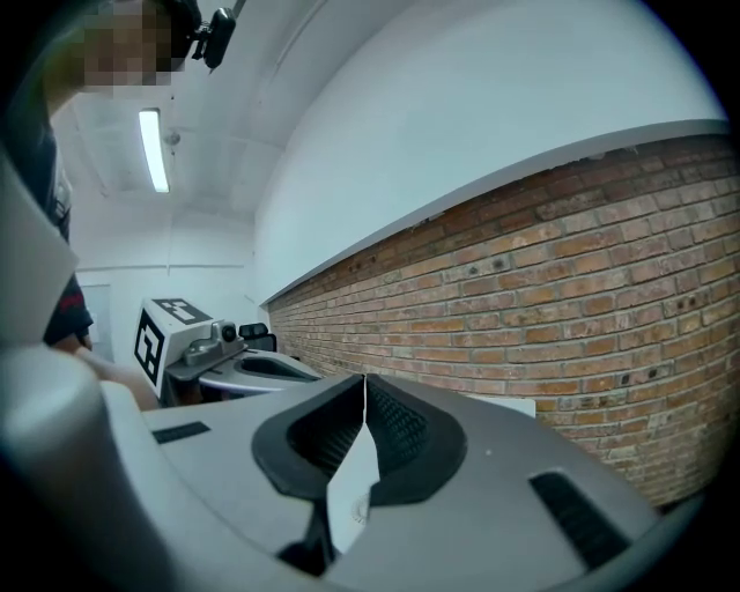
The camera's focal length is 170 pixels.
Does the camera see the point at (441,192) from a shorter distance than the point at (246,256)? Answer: Yes.
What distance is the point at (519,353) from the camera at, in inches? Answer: 17.1 inches.
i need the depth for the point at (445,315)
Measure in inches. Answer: 24.5 inches.
